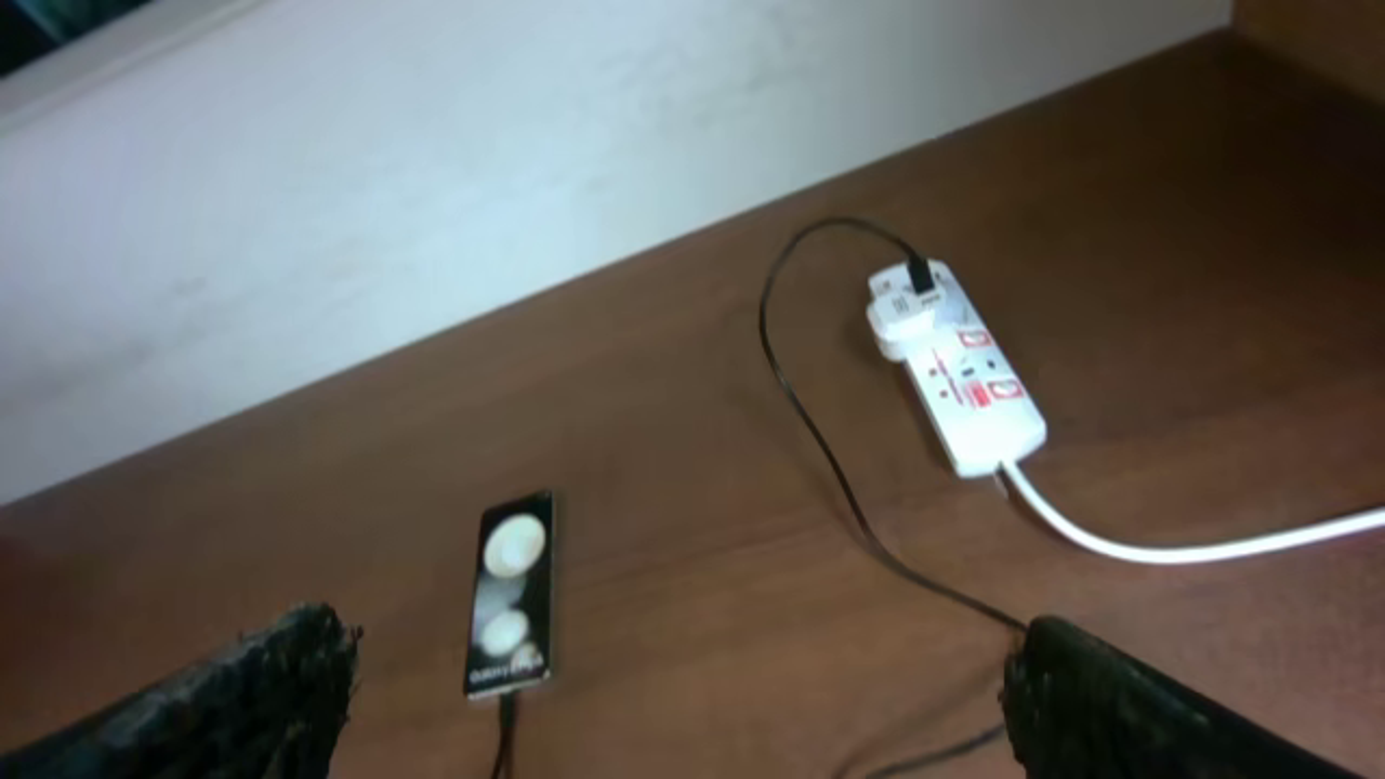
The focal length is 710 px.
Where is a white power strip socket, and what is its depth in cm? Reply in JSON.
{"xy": [935, 336], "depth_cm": 52.9}
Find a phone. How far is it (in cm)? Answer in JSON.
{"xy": [511, 596], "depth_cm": 54.8}
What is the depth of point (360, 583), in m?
0.62
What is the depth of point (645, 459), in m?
0.60
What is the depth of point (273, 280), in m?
0.76
